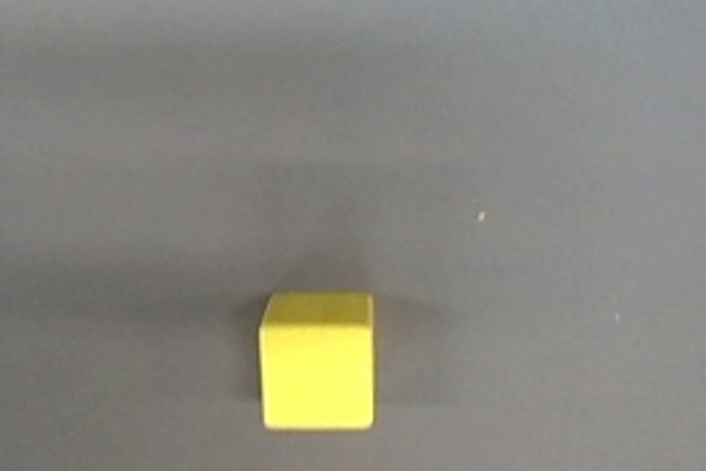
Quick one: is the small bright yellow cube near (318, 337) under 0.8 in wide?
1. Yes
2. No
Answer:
2
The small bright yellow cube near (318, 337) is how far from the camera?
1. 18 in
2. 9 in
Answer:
1
